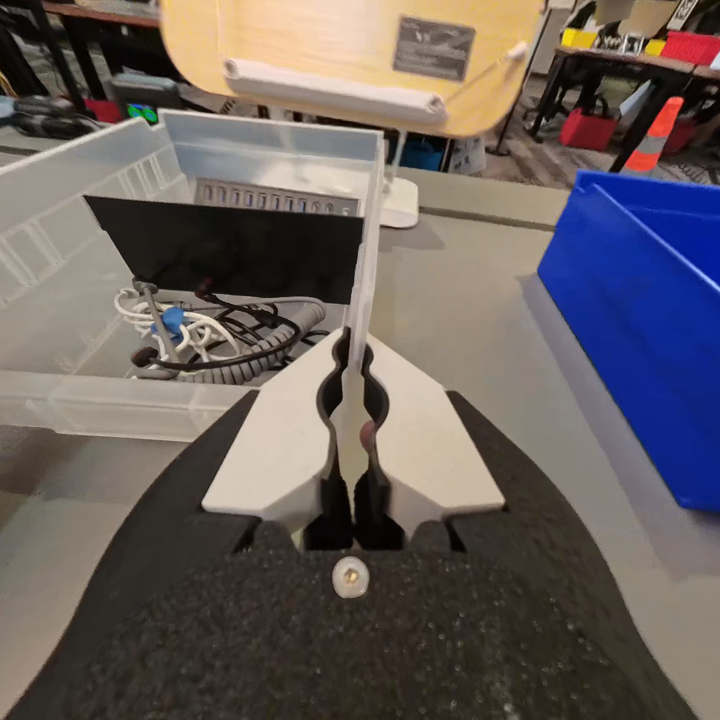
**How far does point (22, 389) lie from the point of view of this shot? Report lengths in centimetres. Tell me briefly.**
13.4 cm.

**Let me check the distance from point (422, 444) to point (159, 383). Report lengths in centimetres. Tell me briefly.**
About 12.4 cm, straight-line.

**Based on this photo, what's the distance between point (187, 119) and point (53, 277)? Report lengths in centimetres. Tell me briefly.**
Best guess: 19.7 cm.

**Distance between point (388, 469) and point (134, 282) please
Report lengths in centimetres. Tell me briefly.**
Estimated: 26.4 cm.

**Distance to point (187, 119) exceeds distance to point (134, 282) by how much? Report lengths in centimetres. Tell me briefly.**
Around 4.6 cm, I think.

